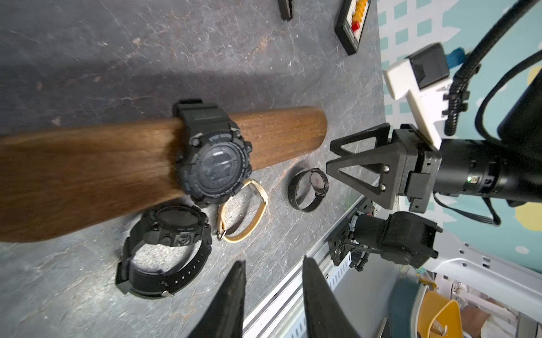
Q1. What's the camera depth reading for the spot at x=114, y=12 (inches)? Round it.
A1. 6 inches

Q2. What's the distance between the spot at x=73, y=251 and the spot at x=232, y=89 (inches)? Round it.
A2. 8 inches

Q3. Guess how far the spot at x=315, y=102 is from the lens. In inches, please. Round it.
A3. 14 inches

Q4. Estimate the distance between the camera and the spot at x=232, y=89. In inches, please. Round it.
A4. 9 inches

